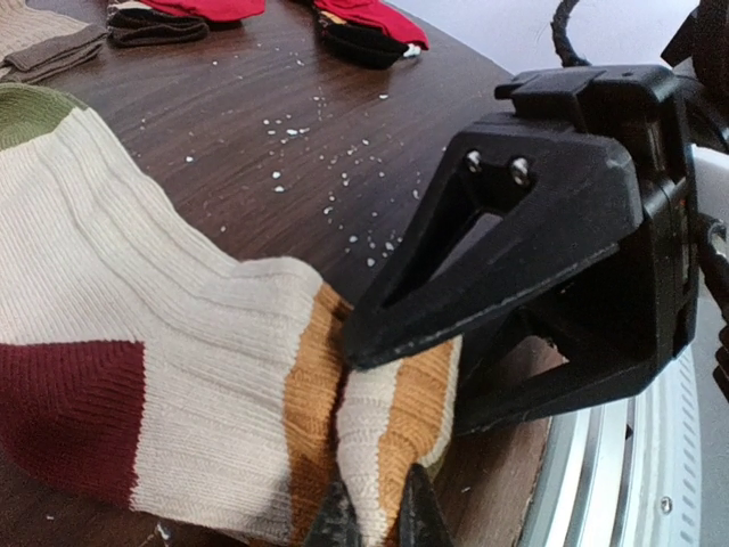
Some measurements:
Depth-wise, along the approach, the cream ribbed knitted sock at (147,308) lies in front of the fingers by 25 millimetres.
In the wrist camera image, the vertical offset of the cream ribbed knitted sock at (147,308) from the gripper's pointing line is 38 millimetres up.
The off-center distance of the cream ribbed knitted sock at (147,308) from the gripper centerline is 69 millimetres to the left.
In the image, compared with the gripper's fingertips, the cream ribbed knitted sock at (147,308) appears higher.
